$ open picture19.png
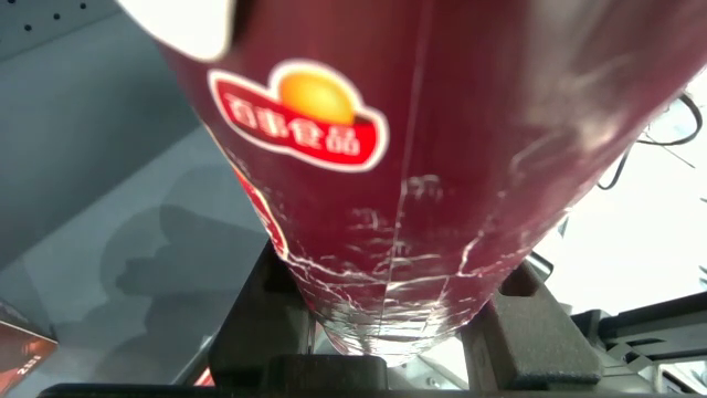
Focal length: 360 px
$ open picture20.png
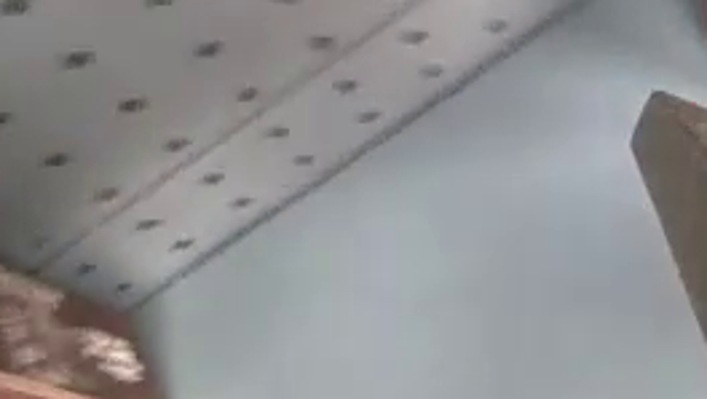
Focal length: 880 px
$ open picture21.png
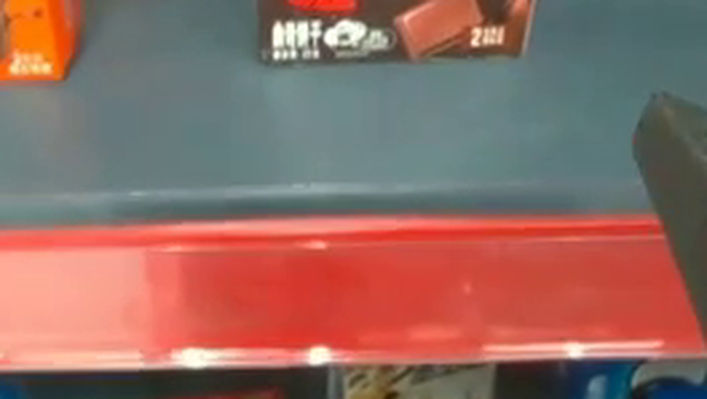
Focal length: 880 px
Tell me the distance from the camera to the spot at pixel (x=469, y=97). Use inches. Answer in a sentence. The camera depth at the spot at pixel (x=469, y=97) is 11.3 in.
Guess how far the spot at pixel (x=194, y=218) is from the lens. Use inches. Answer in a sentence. Along the camera's viewing axis, the spot at pixel (x=194, y=218) is 9.8 in out.
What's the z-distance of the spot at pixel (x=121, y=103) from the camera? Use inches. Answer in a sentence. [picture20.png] From where the picture was taken, the spot at pixel (x=121, y=103) is about 8.6 in away.
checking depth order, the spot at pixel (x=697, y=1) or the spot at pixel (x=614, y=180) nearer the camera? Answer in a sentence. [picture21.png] Of the two, the spot at pixel (x=697, y=1) and the spot at pixel (x=614, y=180), the one nearest the camera is the spot at pixel (x=614, y=180).
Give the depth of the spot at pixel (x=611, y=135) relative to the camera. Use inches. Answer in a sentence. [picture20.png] In camera coordinates, the spot at pixel (x=611, y=135) has a depth of 10.9 in.
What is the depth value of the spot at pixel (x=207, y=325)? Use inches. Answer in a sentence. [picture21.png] The picture puts the spot at pixel (x=207, y=325) at a depth of 10.1 in.
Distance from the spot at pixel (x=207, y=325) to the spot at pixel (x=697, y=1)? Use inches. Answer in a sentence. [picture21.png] Between the spot at pixel (x=697, y=1) and the spot at pixel (x=207, y=325), the distance is 8.7 in.
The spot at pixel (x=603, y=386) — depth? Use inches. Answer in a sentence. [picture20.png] The depth of the spot at pixel (x=603, y=386) is 10.0 in.
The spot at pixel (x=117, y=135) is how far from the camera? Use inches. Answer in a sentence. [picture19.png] The depth of the spot at pixel (x=117, y=135) is 10.9 in.
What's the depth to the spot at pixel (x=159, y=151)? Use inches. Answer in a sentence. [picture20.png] As far as I can tell, the spot at pixel (x=159, y=151) is 9.6 in from the camera.
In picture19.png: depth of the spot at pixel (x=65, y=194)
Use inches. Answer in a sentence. The spot at pixel (x=65, y=194) has a depth from the camera of 9.7 in.
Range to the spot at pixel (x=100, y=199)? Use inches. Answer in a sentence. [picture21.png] The range from the camera to the spot at pixel (x=100, y=199) is 9.7 in.
